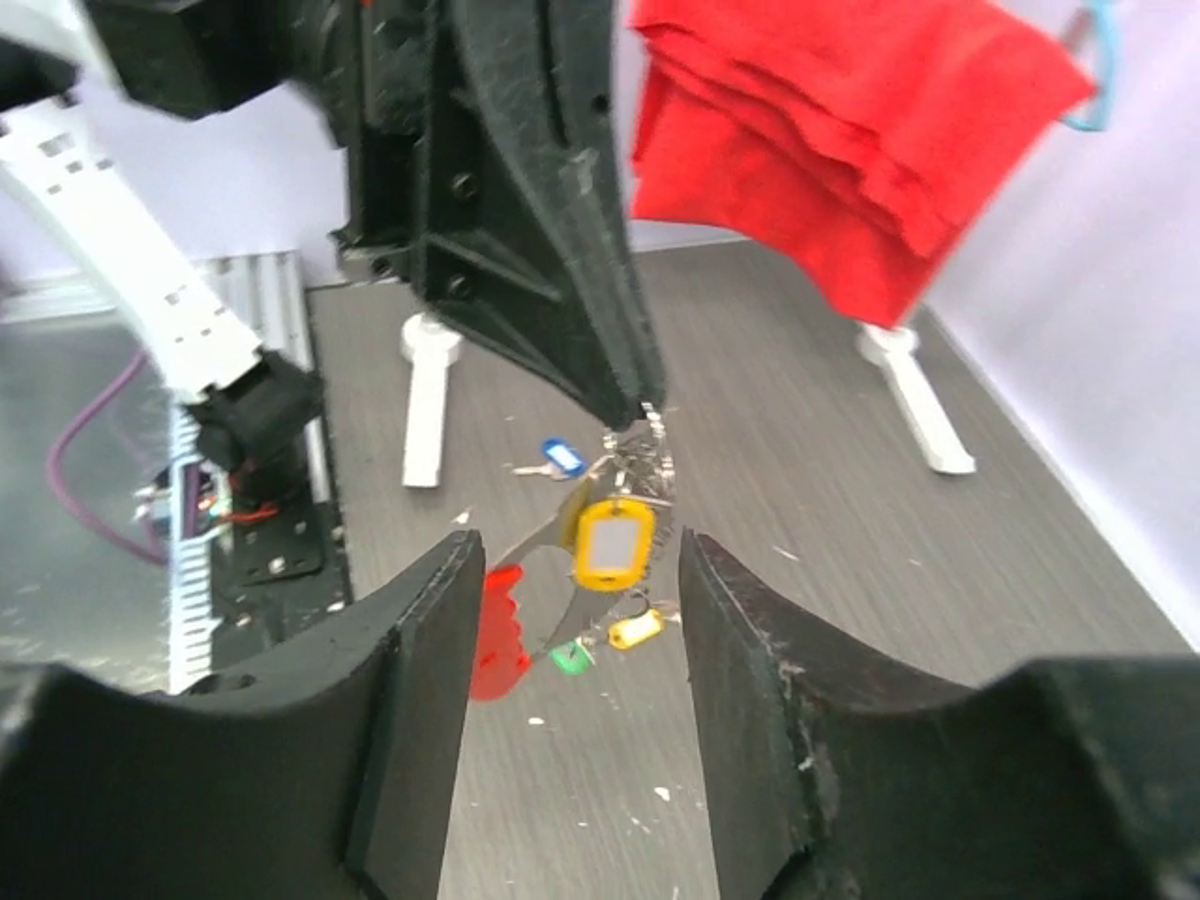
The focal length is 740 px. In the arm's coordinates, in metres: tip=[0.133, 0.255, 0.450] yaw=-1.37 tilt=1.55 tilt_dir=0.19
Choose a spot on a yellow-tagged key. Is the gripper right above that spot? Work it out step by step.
Yellow-tagged key: at (614, 539)
Where the gripper would land: (500, 887)
Error right in the image: about 0.013 m
Error up in the image: about 0.025 m
Image right, in the arm's axes = (cos(yaw), sin(yaw)) = (cos(-1.37), sin(-1.37)) = (0.199, -0.980)
Image up, in the arm's axes = (-sin(yaw), cos(yaw)) = (0.980, 0.199)
Move = error right * image right + error up * image up = 0.013 * (0.199, -0.980) + 0.025 * (0.980, 0.199) = (0.027, -0.008) m
Target = tip + move = (0.133, 0.255) + (0.027, -0.008) = (0.160, 0.247) m
Distance to move = sqrt(0.027^2 + (-0.008)^2) = 0.028 m
Lined up (within 0.02 m)? 0.028 >= 0.02, so no
